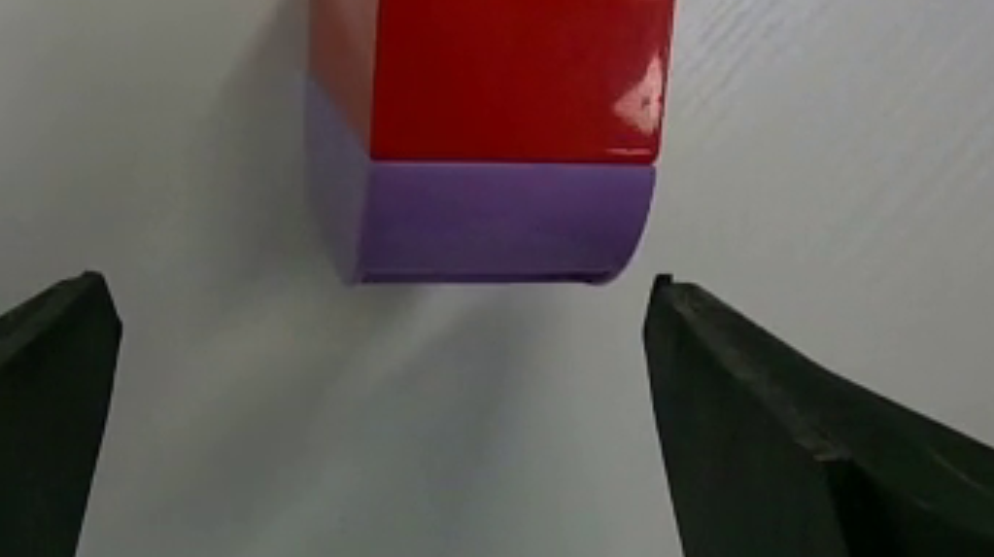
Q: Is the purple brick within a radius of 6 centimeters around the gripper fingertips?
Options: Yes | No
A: Yes
